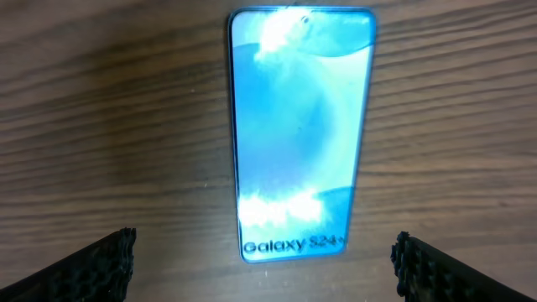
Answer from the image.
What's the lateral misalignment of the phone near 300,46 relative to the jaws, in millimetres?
right by 16 mm
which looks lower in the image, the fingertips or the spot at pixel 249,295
the spot at pixel 249,295
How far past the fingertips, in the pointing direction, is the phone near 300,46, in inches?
about 2.8 in
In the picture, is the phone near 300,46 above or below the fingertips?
above
